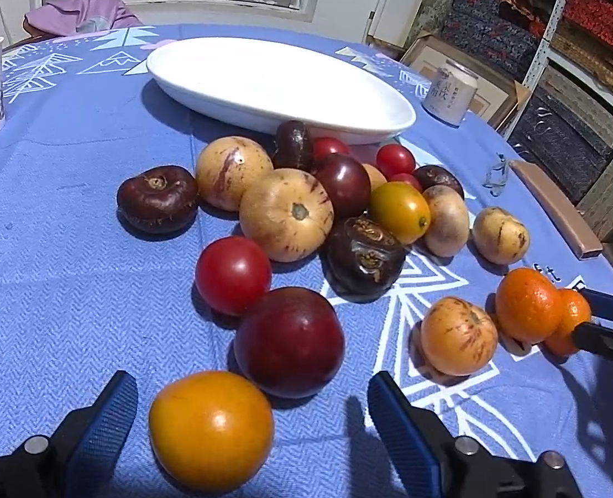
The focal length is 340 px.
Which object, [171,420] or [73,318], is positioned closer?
[171,420]

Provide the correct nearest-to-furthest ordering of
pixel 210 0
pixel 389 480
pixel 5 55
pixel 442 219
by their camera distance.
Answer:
pixel 389 480 < pixel 442 219 < pixel 5 55 < pixel 210 0

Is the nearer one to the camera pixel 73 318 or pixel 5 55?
pixel 73 318

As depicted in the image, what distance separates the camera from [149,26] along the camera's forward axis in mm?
448

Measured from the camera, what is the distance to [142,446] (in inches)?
3.50

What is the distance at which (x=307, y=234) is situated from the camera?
157 mm

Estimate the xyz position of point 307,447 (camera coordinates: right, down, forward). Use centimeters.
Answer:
(0.3, 7.0, 10.7)

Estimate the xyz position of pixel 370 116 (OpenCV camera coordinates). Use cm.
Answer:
(6.9, -13.8, 33.1)

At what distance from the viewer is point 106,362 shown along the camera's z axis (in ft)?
0.347

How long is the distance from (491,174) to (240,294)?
359mm

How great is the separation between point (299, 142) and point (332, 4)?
148.0 centimetres

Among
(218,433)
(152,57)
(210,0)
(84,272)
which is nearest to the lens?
(218,433)

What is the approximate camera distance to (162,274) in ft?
0.467

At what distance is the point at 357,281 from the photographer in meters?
0.156

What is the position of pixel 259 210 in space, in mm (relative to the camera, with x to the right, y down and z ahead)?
(-20, -17, 148)

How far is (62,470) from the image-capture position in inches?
1.92

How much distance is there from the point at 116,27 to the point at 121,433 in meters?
1.111

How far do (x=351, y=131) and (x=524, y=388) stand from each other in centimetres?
19.3

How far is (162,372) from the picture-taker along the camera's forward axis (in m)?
0.111

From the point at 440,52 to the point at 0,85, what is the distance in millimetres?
1608

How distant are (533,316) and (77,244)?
9.68 inches

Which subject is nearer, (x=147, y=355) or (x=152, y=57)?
(x=147, y=355)

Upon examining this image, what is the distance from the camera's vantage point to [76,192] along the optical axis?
0.162 metres
